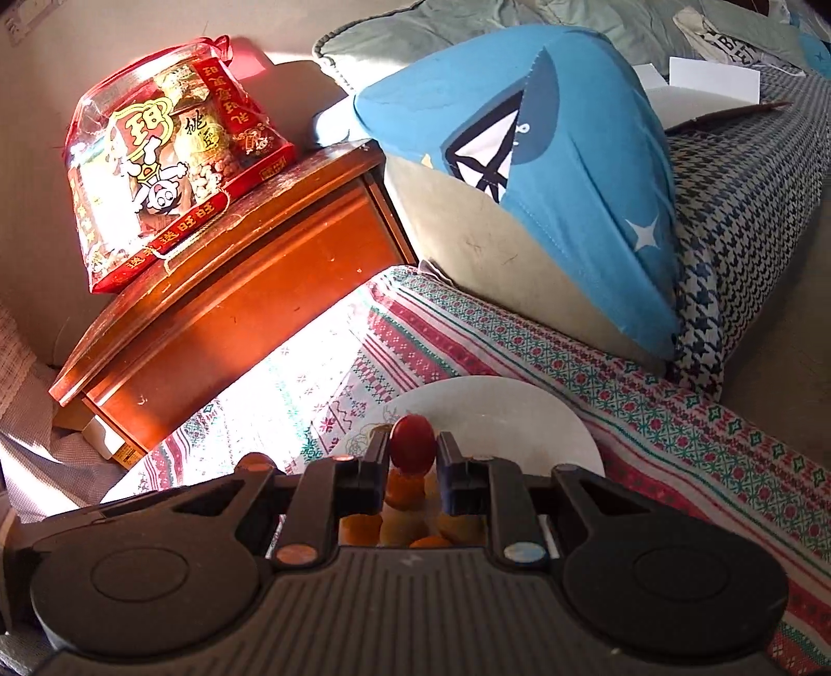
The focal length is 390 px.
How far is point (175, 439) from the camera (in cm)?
39.2
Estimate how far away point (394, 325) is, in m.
0.391
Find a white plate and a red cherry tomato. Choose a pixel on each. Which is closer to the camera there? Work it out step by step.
White plate: pixel (494, 416), depth ≈ 25.8 cm
Red cherry tomato: pixel (414, 446), depth ≈ 13.2 cm
Compare the depths: 13.2 < 25.8
Closer: red cherry tomato
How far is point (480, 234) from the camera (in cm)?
31.1
